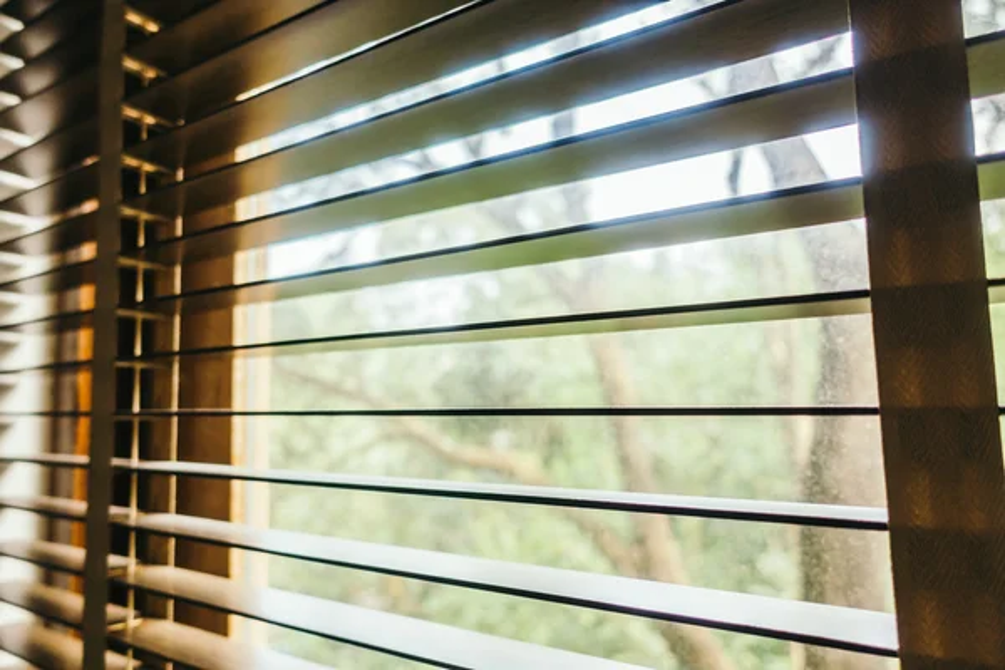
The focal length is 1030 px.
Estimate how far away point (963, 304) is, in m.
0.465
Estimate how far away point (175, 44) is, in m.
0.736
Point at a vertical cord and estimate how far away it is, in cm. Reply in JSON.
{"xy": [173, 404], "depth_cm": 79.8}
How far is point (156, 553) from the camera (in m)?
0.790
